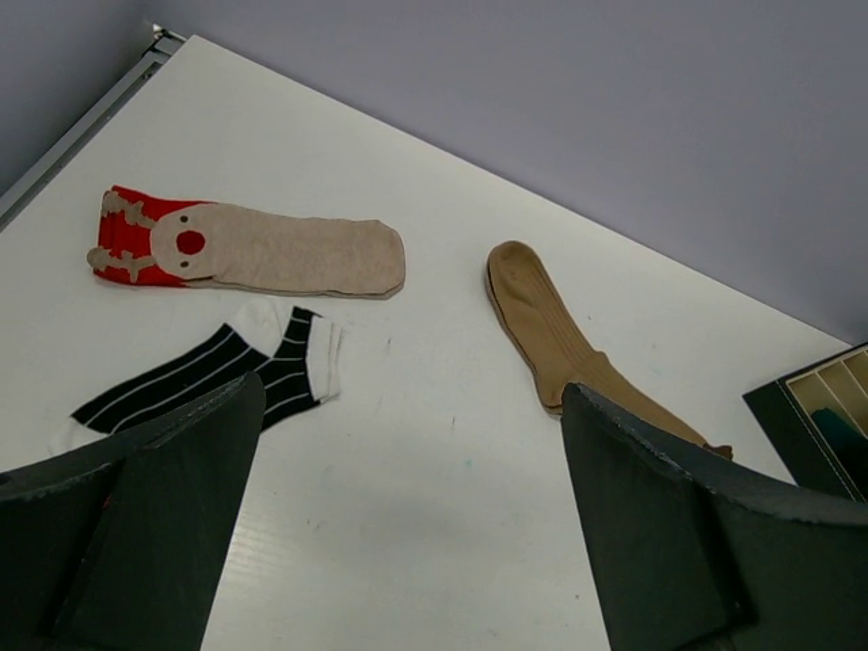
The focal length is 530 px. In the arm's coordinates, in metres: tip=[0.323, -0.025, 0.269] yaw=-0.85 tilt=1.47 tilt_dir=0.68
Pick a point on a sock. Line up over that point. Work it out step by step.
Sock: pixel (155, 240)
Where the gripper would land: (281, 550)
Offset right in the picture ≈ -0.135 m
Offset up in the picture ≈ 0.213 m
Picture right, in the arm's axes = (cos(yaw), sin(yaw)) = (cos(-0.85), sin(-0.85)) = (0.660, -0.751)
Picture up, in the arm's axes = (-sin(yaw), cos(yaw)) = (0.751, 0.660)
Move = offset right × picture right + offset up × picture up = -0.135 × (0.660, -0.751) + 0.213 × (0.751, 0.660) = (0.071, 0.242) m
Goal = tip + move = (0.323, -0.025) + (0.071, 0.242) = (0.394, 0.217) m
Length of the move = √(0.071² + 0.242²) = 0.252 m
Lined up to begin with (within 0.02 m)? 0.252 ≥ 0.02, so no
